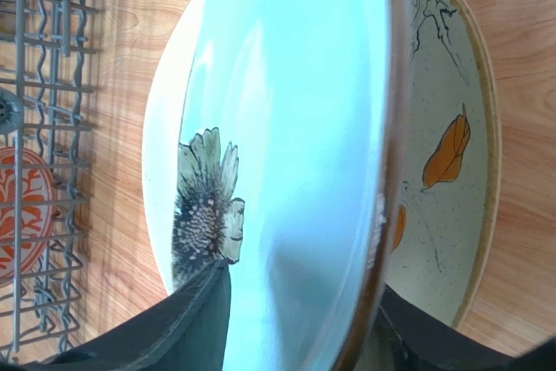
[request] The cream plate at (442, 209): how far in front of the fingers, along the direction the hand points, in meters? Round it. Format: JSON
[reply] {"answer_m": 0.02}
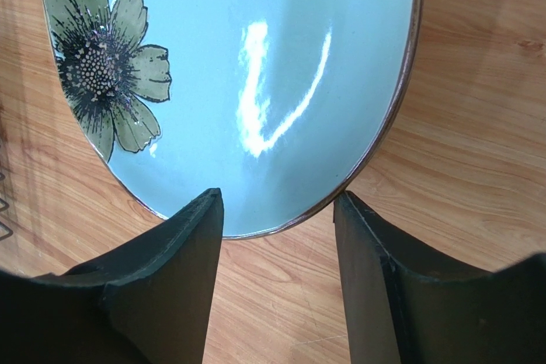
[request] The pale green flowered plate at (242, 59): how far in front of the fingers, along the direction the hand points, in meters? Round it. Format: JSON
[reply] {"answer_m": 0.06}
